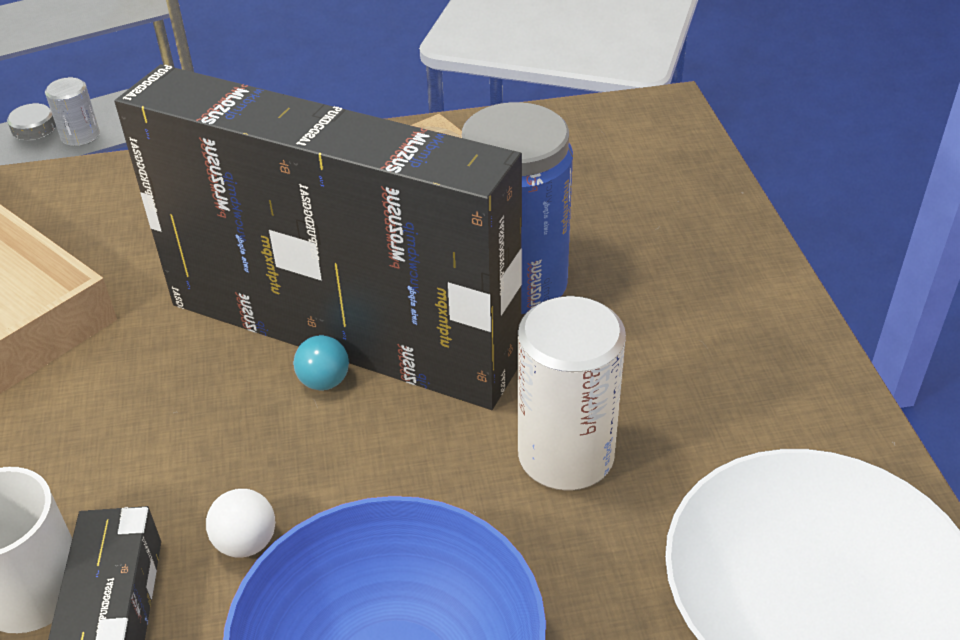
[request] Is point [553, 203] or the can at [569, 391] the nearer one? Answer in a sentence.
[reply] I'd say the can at [569, 391].
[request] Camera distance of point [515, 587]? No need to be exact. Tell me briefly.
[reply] Depth: 640 mm.
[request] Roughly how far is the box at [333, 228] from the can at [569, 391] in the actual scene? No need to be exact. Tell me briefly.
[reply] Straight line: 198 mm.
